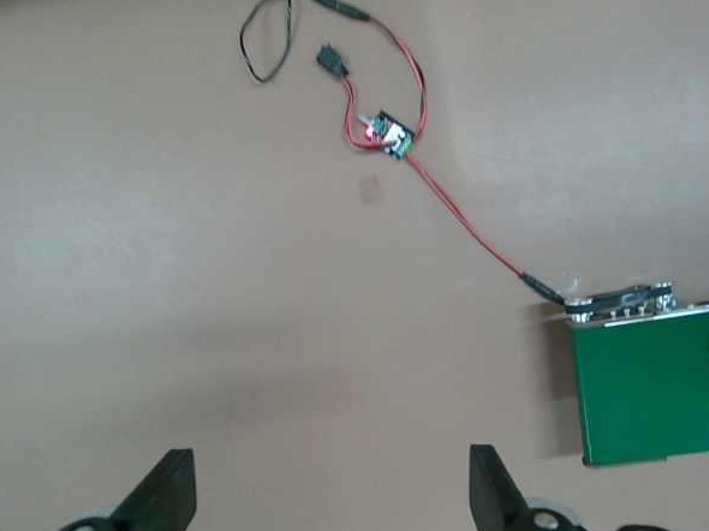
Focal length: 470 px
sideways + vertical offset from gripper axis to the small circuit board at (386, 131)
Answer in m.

In the gripper frame, pointing the fingers straight at the small circuit board at (386, 131) calls for a shift of 0.034 metres to the right and 0.197 metres up.

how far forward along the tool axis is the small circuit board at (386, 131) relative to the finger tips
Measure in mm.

Around 371 millimetres forward.

